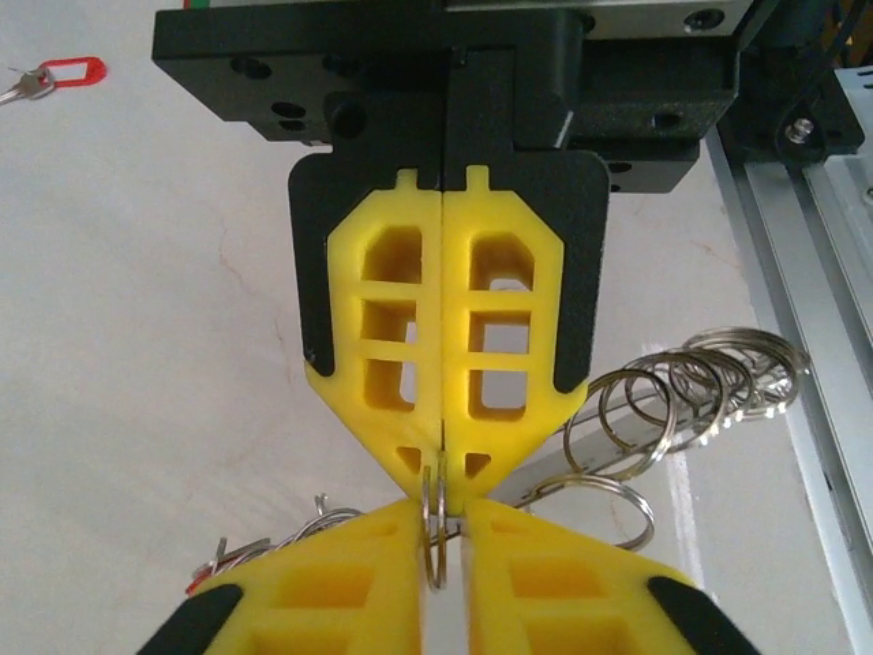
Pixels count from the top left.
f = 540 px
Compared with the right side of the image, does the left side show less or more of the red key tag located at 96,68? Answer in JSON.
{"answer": "more"}

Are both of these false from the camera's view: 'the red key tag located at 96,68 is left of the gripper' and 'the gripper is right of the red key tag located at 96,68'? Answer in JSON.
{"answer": "no"}

